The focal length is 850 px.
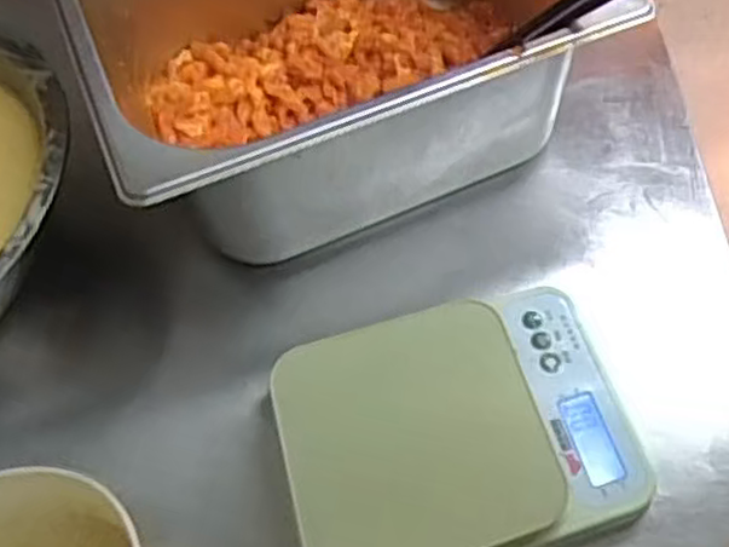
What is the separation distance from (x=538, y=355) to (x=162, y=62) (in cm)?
37.7

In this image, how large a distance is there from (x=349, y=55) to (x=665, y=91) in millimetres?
249

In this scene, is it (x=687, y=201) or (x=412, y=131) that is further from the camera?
(x=687, y=201)

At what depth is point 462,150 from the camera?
0.550 m

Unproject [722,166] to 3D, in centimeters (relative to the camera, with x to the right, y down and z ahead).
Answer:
(72.5, -21.4, 163.5)

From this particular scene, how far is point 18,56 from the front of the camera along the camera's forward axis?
0.579 metres

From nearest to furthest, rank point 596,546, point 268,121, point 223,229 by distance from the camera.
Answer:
point 596,546 → point 223,229 → point 268,121

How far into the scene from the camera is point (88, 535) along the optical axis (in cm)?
47.7

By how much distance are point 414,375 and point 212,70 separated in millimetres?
307

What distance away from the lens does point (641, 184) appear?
0.597 m

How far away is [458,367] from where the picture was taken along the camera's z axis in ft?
1.605

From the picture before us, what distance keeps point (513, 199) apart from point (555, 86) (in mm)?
92

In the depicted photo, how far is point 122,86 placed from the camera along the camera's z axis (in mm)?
595

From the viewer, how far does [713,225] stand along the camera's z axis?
0.572 meters

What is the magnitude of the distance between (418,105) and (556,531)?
0.239 meters

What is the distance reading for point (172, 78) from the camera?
2.161 feet

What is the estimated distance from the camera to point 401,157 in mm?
526

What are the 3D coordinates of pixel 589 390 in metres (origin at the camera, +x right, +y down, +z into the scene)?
(0.132, 0.068, 0.492)

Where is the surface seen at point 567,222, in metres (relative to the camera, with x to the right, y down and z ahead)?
(0.148, -0.037, 0.603)

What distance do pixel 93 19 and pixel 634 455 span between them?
450mm

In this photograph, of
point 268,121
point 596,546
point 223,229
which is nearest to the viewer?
point 596,546

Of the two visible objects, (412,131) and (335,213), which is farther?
(335,213)

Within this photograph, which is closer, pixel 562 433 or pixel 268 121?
pixel 562 433
